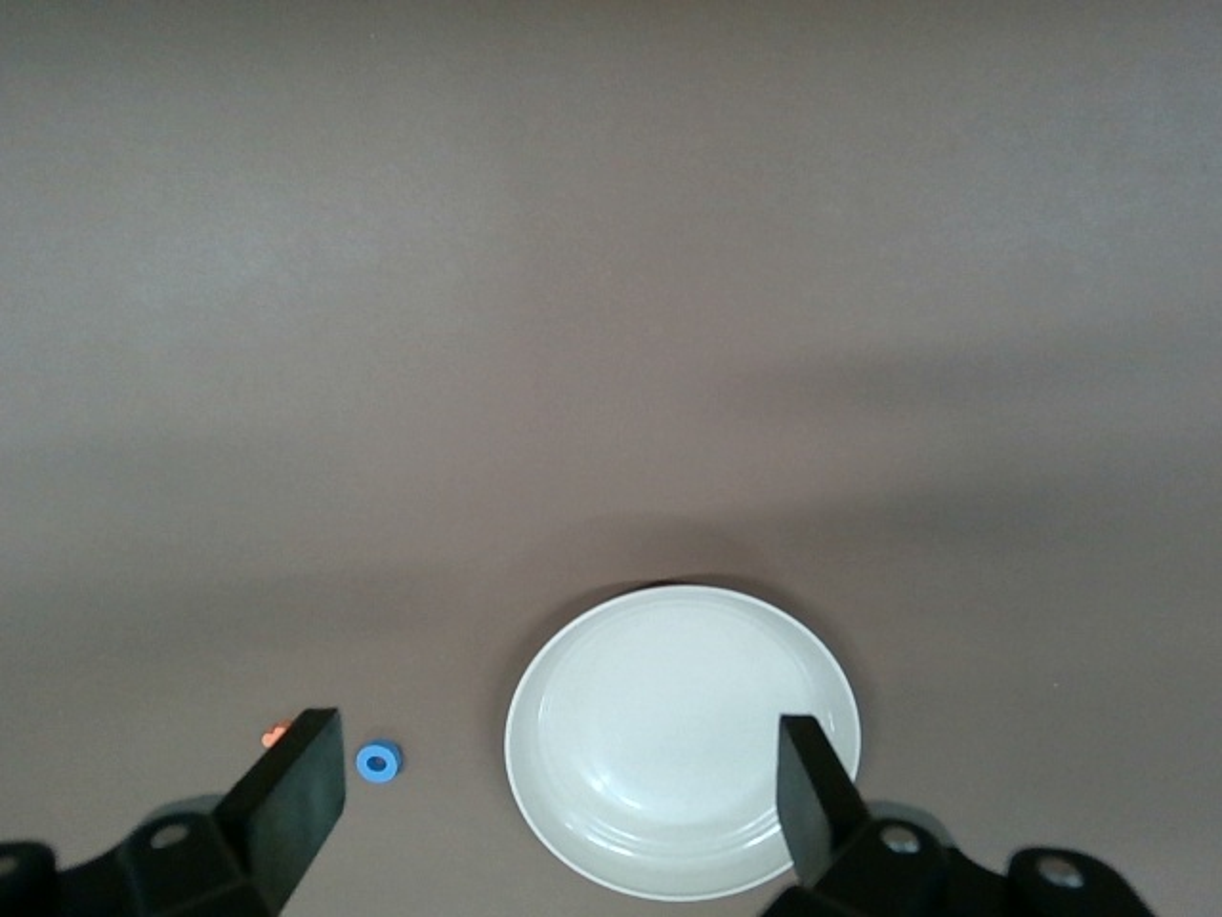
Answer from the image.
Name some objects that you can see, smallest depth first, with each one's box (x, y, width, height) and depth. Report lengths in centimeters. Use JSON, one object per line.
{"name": "white plate", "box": [506, 586, 355, 316], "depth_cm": 43.1}
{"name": "blue ring", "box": [355, 739, 48, 44], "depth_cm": 44.0}

